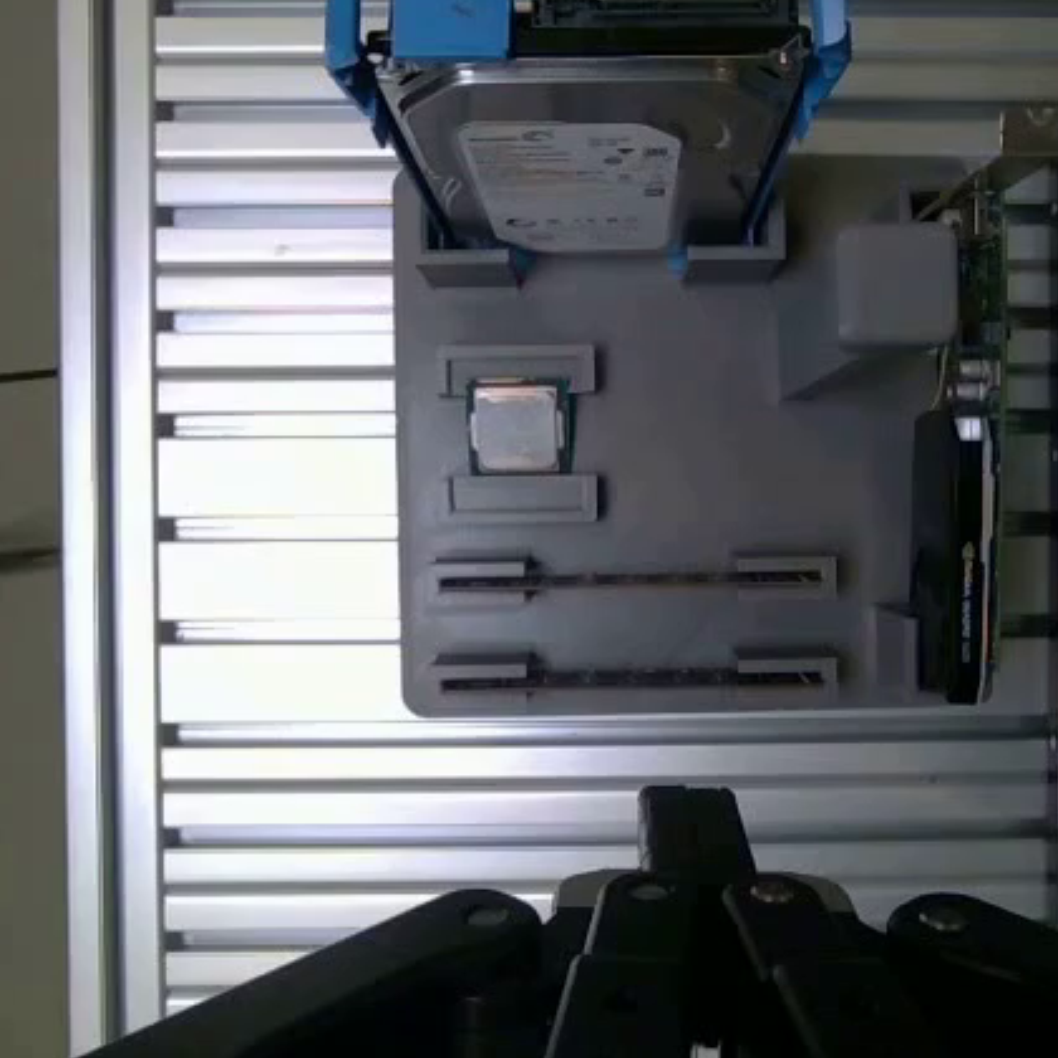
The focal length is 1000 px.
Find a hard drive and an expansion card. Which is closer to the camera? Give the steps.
Hard drive: pixel (580, 137), depth ≈ 25.9 cm
Expansion card: pixel (961, 560), depth ≈ 30.2 cm
Depths: 25.9 < 30.2
Closer: hard drive
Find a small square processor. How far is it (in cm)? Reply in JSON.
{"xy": [517, 426], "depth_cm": 36.2}
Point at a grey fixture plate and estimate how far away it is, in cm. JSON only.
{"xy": [668, 437], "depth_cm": 37.0}
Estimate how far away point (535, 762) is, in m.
0.379
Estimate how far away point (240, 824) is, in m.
0.379
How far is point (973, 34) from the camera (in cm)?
37.7
